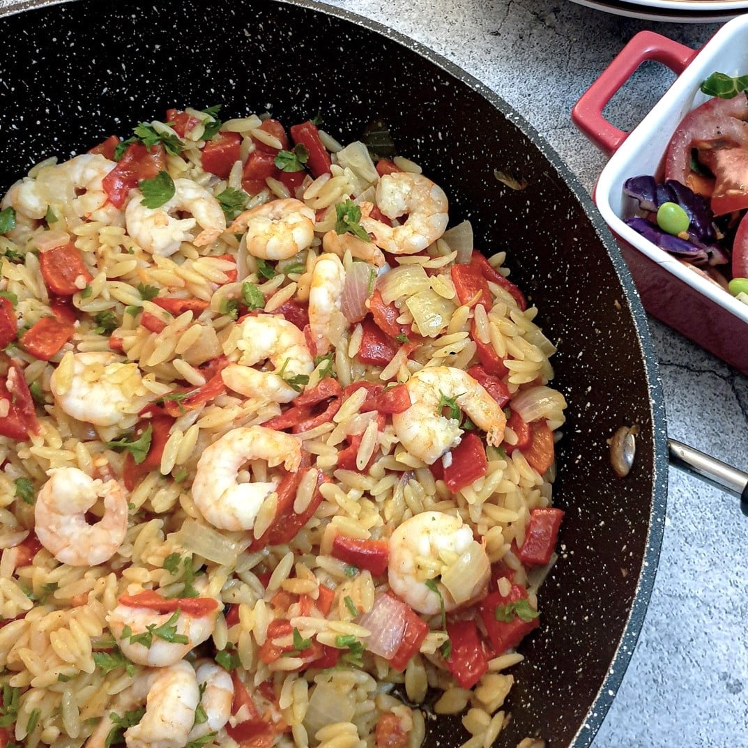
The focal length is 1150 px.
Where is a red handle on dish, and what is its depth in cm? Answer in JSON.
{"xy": [617, 79], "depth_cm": 48.9}
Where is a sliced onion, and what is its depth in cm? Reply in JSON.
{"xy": [209, 543], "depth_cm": 43.5}
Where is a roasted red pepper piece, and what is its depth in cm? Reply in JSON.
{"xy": [505, 627], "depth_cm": 44.3}
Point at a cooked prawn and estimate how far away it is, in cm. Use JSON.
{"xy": [159, 646], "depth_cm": 41.5}
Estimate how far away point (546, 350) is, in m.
0.486
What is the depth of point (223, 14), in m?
0.491
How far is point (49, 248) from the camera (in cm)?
48.9
